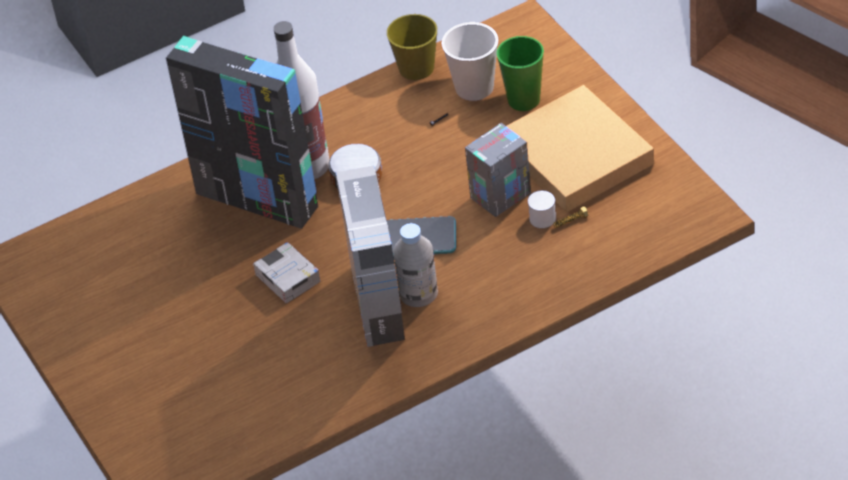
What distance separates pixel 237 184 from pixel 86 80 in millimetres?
1394

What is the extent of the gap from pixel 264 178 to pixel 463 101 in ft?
1.34

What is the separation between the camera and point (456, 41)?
408.5 cm

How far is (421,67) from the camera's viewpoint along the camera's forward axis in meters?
4.12

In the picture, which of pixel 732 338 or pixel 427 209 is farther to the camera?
pixel 732 338

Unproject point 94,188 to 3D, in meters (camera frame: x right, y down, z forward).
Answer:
(-0.672, -0.105, 5.004)

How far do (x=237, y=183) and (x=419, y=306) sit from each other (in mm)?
374

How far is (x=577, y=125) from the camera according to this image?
13.063 feet

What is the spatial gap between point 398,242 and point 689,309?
106.2 cm

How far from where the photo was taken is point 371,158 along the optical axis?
3973mm

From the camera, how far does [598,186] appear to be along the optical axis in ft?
12.82

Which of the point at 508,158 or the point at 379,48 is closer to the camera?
the point at 508,158

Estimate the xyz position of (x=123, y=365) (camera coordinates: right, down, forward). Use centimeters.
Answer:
(-46.0, 19.2, 376.1)

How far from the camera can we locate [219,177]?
3936mm

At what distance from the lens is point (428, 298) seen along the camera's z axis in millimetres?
3783

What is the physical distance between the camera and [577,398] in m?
4.51

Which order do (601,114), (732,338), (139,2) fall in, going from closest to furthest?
(601,114) → (732,338) → (139,2)
